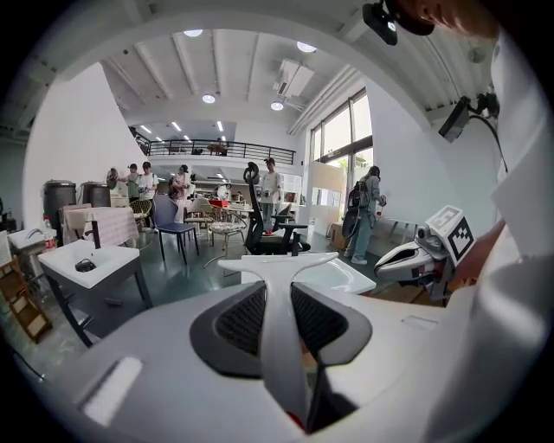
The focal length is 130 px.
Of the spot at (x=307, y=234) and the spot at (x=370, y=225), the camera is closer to the spot at (x=370, y=225).
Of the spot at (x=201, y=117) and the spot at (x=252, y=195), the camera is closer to the spot at (x=252, y=195).
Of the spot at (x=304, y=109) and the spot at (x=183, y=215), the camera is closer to the spot at (x=183, y=215).
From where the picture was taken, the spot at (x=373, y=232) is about 7.2 feet away.
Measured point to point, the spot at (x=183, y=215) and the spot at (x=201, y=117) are 20.1 feet apart.
